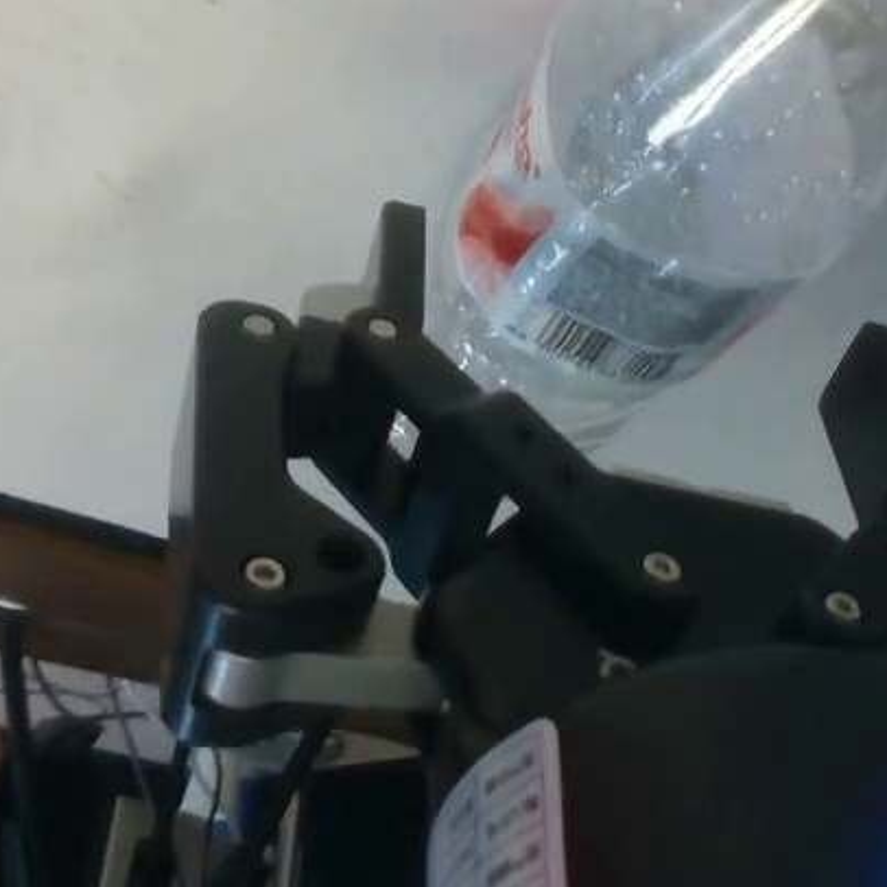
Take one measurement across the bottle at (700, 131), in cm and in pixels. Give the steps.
Actual size ~ 6.3 cm
Edges: (544, 45), (862, 220)
Apparent size = sqrt((862 - 544)**2 + (220 - 45)**2) = 363 px
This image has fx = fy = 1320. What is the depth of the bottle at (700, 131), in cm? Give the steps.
Depth = focal length * actual size / apparent size = 1320 * 6.3 / 363 = 22.9 cm
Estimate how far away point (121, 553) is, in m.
0.843
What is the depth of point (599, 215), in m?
0.227
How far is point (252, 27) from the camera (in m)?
0.287
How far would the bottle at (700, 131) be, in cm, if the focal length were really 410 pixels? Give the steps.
Depth = focal length * actual size / apparent size = 410 * 6.3 / 363 = 7.1 cm
